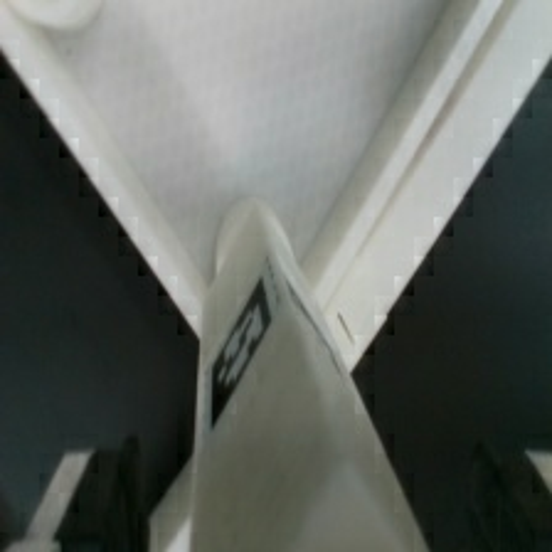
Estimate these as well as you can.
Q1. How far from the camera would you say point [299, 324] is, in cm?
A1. 8.1 cm

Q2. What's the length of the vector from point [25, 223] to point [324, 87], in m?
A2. 0.133 m

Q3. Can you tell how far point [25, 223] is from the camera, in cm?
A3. 16.6 cm

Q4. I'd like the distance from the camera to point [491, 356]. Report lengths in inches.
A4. 8.5 in

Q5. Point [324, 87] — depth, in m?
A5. 0.176 m

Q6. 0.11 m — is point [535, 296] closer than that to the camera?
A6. No

